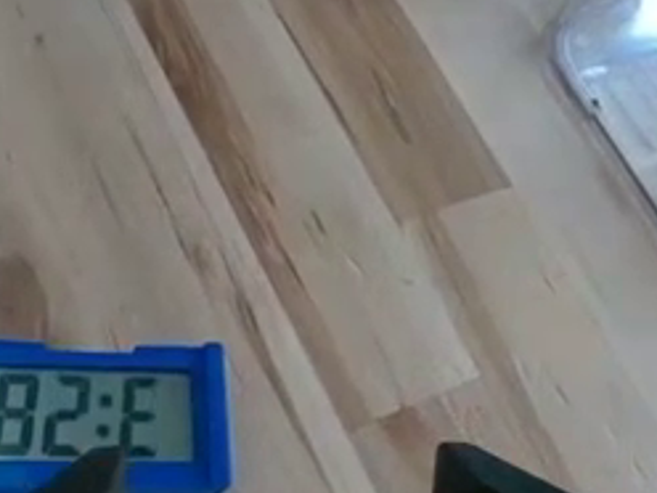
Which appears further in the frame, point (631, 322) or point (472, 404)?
point (631, 322)

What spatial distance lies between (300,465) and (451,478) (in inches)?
4.46

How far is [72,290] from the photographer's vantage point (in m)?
0.21

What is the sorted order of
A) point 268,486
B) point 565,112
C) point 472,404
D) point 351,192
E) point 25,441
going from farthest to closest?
point 565,112, point 351,192, point 472,404, point 268,486, point 25,441

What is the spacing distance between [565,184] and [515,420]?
8.4 centimetres

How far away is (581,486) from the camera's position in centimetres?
23.1

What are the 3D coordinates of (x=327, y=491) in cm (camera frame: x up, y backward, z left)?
(-6.0, -20.7, 0.1)

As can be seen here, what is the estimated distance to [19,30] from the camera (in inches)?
9.54

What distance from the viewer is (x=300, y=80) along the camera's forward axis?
267 millimetres

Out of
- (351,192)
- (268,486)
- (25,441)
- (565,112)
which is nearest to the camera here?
(25,441)

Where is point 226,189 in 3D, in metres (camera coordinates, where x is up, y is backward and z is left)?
(0.016, -0.239, 0.029)

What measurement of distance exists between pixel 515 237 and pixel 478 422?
6.2 centimetres

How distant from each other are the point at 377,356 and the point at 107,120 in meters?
0.10

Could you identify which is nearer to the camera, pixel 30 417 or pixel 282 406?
pixel 30 417

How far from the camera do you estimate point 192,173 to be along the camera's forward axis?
0.24 m

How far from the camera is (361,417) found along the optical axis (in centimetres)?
21.9

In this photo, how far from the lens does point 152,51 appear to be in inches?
10.00

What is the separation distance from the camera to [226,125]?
0.820 feet

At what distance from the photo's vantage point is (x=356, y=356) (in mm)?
227

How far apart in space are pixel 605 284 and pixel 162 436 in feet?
0.48

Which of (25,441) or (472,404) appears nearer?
(25,441)

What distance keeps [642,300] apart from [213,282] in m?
0.13

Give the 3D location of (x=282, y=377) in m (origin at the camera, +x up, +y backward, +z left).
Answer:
(-0.034, -0.217, 0.012)
